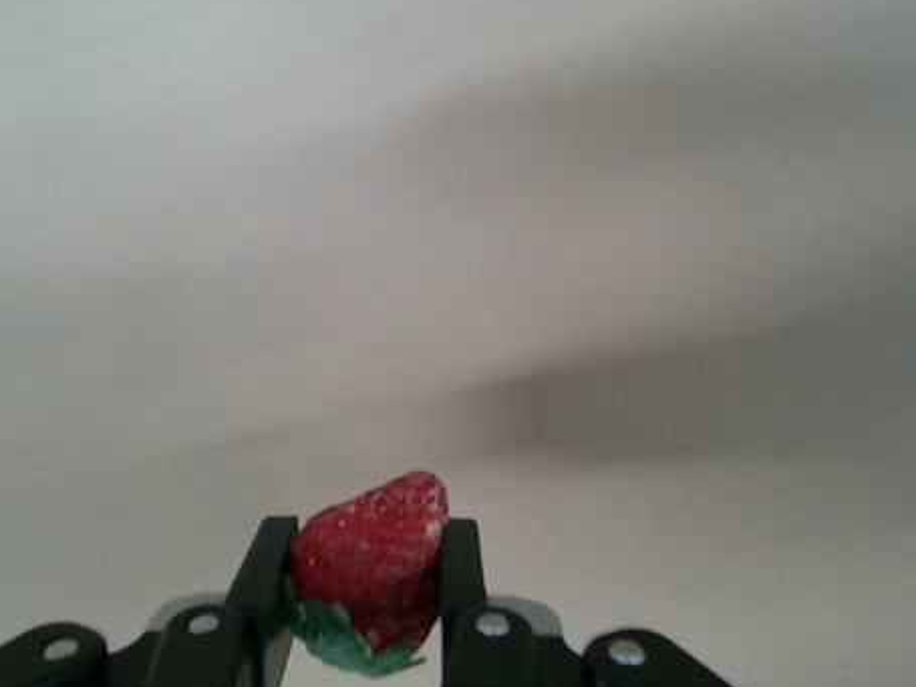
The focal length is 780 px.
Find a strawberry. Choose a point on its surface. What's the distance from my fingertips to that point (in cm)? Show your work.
Where the fingertips would meet: pixel (372, 565), depth ≈ 16.4 cm
Strawberry: pixel (363, 559), depth ≈ 13.5 cm
Forward = object depth - fingertip depth = 13.5 - 16.4 = -2.9 cm
Right of the fingertips ≈ 0.0 cm
Down from the fingertips ≈ -1.2 cm
Distance = √(forward² + right² + down²) = √((-2.9)² + 0.0² + (-1.2)²) = 3.1 cm
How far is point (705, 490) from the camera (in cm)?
22.5
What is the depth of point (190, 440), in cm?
24.7
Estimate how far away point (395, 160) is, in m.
0.211
